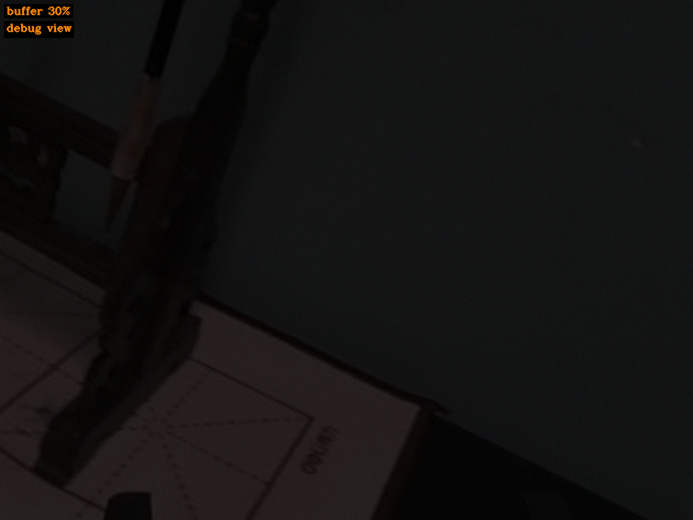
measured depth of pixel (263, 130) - 41.9 centimetres
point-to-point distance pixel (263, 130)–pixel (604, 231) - 15.8 centimetres
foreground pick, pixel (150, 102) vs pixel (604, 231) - Pixel (150, 102)
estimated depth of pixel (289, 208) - 43.0 centimetres
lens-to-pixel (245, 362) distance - 41.1 centimetres
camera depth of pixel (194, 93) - 42.0 centimetres
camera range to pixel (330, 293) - 44.1 centimetres
